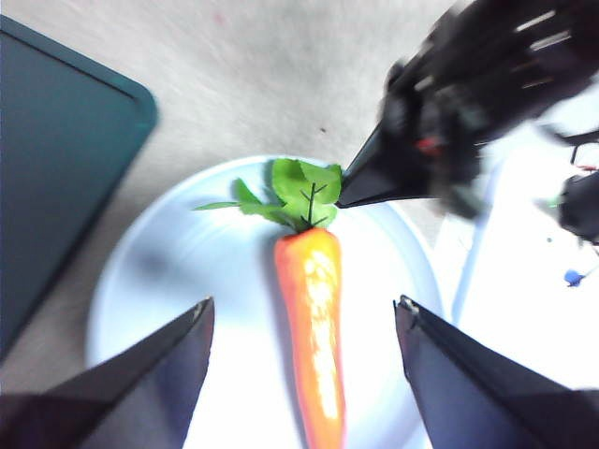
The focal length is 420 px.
How far are the tips of the gripper jaws from the carrot at column 314, row 346 (cm)?
14.2

I'd like the distance from the camera to the dark teal tray at column 56, row 159. [cm]
30.7

Compute the lateral displacement of the dark teal tray at column 56, row 159 from the center of the fingertips. [cm]
17.9 left

